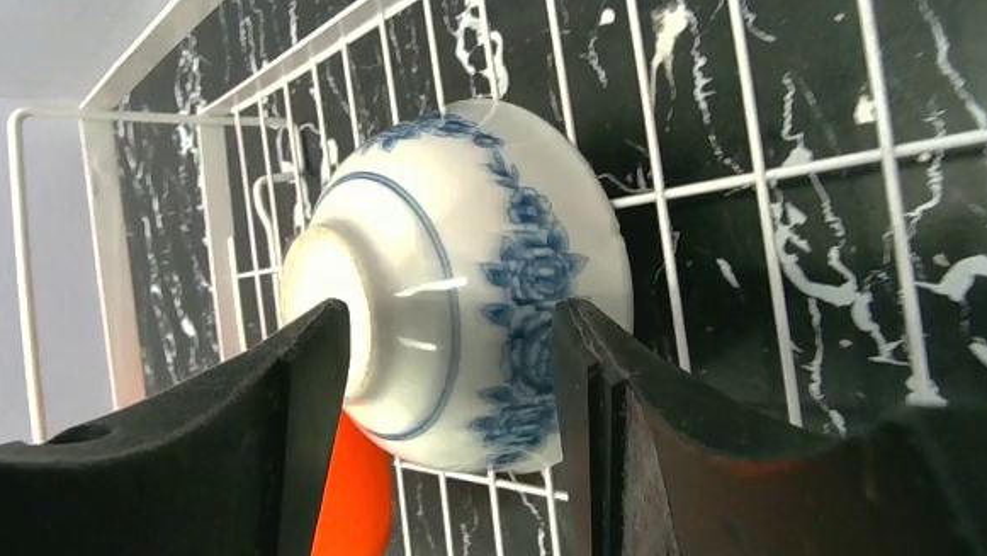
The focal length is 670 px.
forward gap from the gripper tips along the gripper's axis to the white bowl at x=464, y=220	25 millimeters
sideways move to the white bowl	3 millimeters right
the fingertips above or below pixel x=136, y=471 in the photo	above
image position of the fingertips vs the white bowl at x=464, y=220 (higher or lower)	lower
